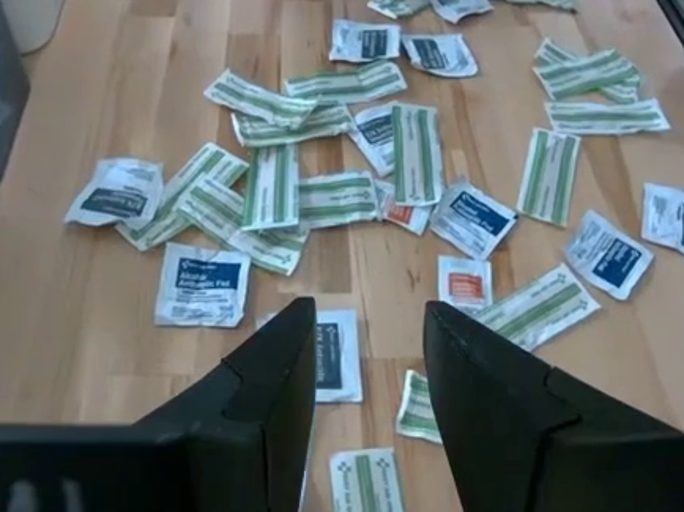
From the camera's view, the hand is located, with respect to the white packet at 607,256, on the left.
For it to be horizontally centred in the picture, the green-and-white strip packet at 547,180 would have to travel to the left.
